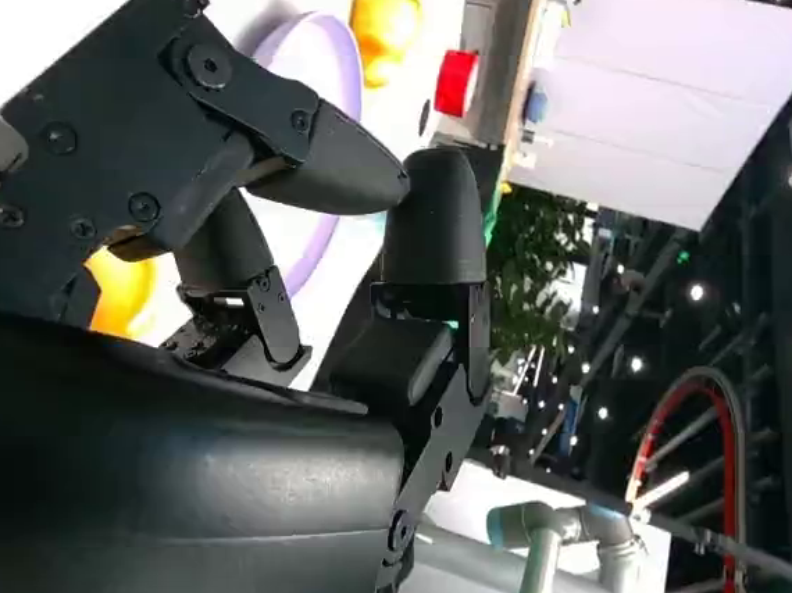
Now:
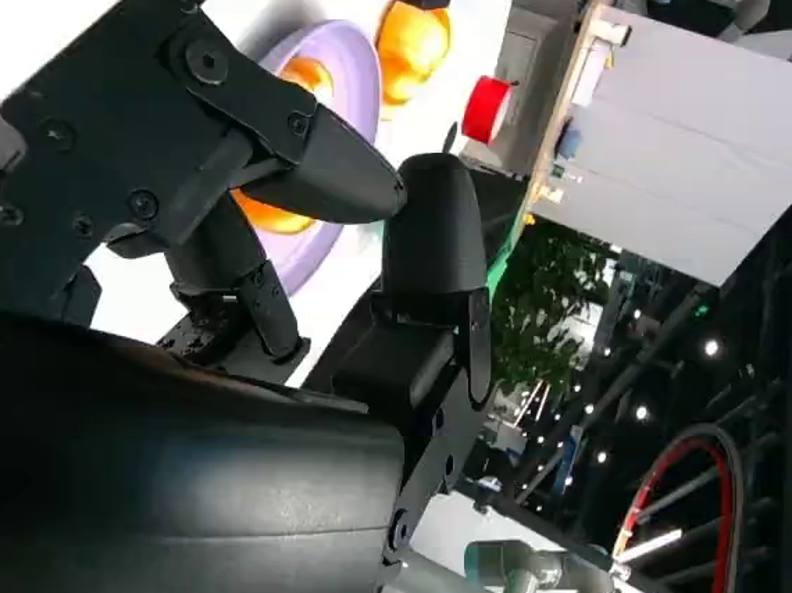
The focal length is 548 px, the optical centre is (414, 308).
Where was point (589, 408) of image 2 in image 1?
[585, 367]
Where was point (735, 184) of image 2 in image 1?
[703, 127]
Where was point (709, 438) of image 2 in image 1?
[705, 380]
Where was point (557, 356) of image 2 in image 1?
[548, 320]
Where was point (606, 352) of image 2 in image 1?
[595, 310]
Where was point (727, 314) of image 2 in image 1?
[708, 257]
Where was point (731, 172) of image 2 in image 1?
[698, 117]
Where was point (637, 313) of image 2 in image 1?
[620, 268]
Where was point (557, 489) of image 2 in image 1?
[564, 451]
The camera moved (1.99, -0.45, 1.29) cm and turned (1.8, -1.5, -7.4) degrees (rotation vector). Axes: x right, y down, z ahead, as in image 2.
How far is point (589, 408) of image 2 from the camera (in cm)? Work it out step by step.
Match in image 1: (585, 367)
Lens distortion: small
Corrected for the turn = (585, 367) rotated by (-1.8, 1.5, 7.4) degrees = (591, 408)
Parallax in x = 591 - 589 = 2 px, too small to triangulate
Estimated depth ≈ 544.1 cm
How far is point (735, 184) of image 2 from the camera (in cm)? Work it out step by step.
Match in image 1: (703, 127)
Lens distortion: small
Corrected for the turn = (703, 127) rotated by (-1.8, 1.5, 7.4) degrees = (739, 183)
Parallax in x = 739 - 735 = 4 px, too small to triangulate
Estimated depth ≈ 228.5 cm
